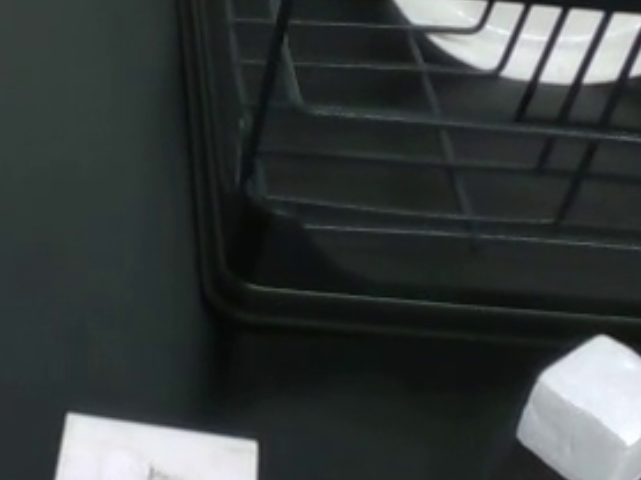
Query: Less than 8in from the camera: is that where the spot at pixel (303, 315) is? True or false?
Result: false
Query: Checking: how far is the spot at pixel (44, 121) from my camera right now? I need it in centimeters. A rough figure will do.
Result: 54cm
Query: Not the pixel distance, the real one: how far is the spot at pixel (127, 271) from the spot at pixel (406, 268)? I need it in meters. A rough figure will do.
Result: 0.09m
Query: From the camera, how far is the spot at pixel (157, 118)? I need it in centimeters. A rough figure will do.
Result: 55cm
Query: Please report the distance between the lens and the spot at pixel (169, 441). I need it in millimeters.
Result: 370mm
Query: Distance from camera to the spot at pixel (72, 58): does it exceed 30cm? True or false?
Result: true
